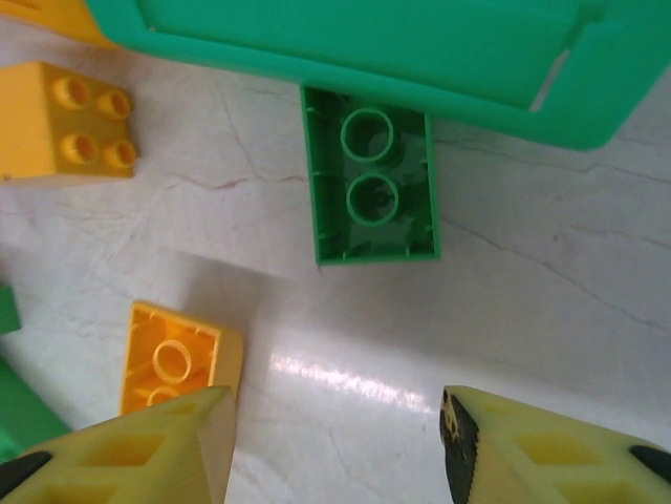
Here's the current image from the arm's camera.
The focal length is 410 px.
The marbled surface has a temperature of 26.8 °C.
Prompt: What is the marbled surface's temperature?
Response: 26.8 °C

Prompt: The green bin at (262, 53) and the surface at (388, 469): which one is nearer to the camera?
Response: green bin at (262, 53)

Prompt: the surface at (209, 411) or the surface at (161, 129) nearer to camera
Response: surface at (209, 411)

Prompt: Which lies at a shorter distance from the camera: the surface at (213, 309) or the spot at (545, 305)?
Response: spot at (545, 305)

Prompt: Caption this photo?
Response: Gripper above scattered toy blocks

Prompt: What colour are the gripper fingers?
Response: Pale yellow

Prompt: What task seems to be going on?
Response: A gripper seems to be picking up toy building blocks from a marbled surface.

